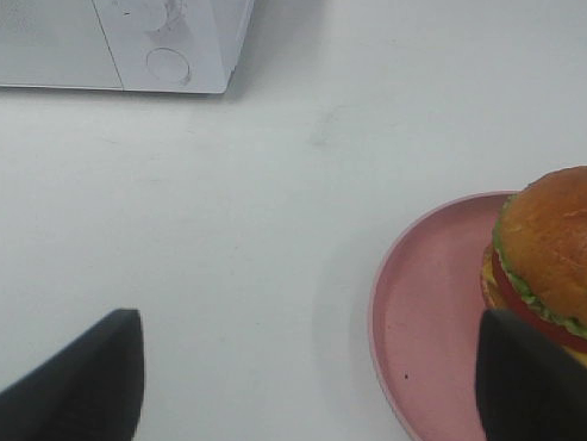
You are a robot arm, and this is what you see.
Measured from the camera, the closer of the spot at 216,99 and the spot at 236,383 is the spot at 236,383.
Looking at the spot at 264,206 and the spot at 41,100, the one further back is the spot at 41,100.
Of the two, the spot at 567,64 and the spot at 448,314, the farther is the spot at 567,64.
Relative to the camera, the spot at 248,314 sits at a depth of 15.9 inches.
